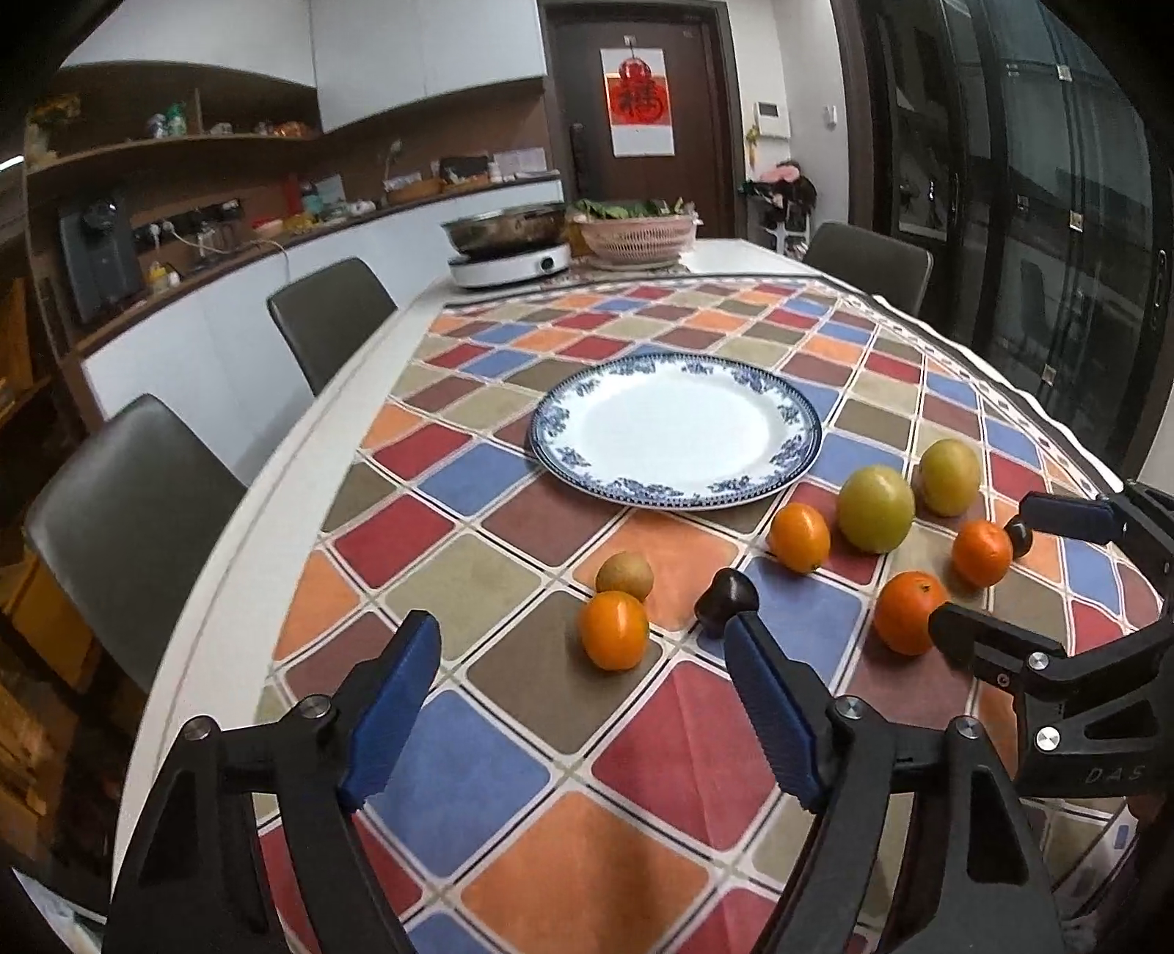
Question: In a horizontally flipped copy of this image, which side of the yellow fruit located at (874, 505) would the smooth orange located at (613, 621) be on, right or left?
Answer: Right.

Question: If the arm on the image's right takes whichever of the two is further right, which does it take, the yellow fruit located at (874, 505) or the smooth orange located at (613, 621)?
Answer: The yellow fruit.

